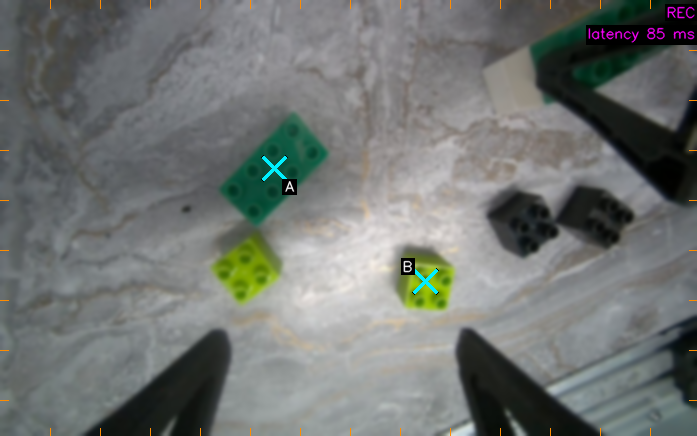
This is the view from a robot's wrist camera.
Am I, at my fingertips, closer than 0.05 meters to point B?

no

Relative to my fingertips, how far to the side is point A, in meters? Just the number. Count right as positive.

-0.042

